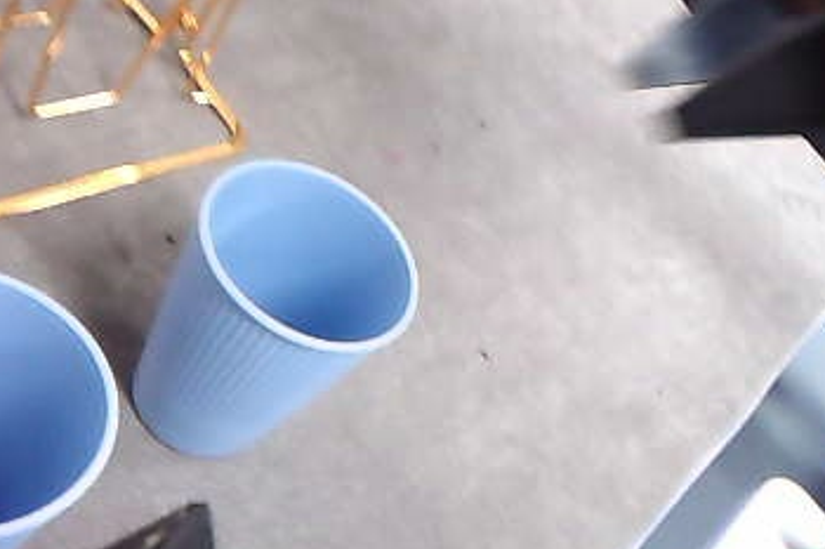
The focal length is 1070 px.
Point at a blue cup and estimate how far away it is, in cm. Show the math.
Position in the image: (291, 286)
Edge pixels: (135, 386), (375, 207)
Size in pixels = √((375 − 135)² + (386 − 207)²) = 299 px
Actual size ≈ 11.8 cm
Depth = focal length × actual size / size in pixels = 1070 × 11.8 / 299 = 42.2 cm
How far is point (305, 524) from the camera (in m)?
0.451
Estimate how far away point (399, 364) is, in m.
0.532
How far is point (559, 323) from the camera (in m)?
0.621
